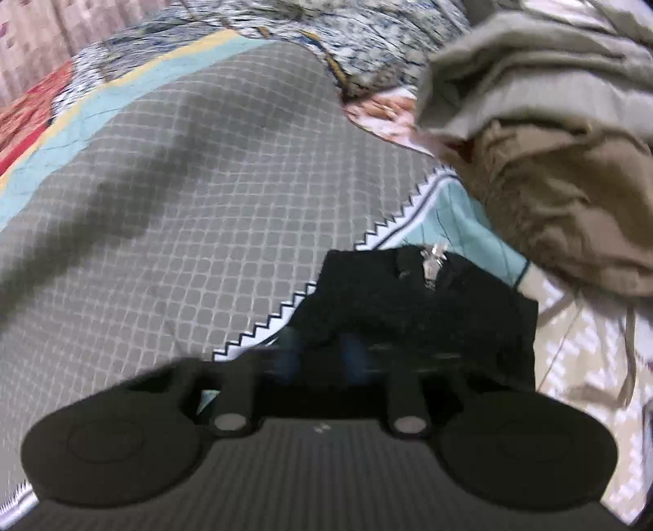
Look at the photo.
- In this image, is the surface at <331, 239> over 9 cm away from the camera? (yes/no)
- Yes
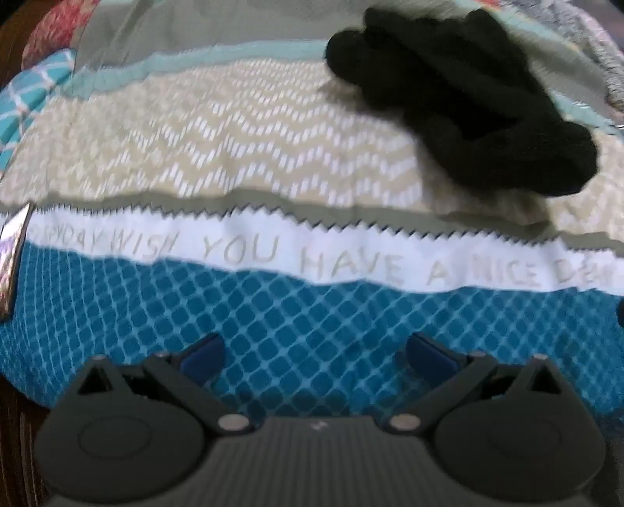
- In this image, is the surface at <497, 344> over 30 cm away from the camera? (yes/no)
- No
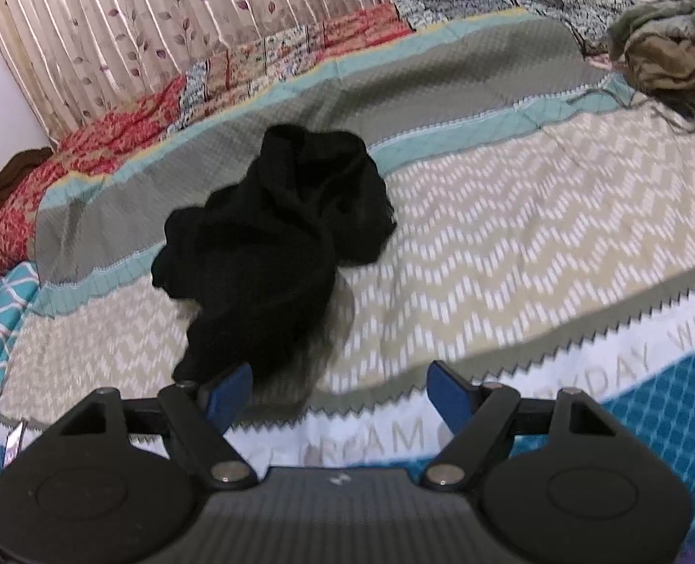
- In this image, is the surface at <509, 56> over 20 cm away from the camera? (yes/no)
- Yes
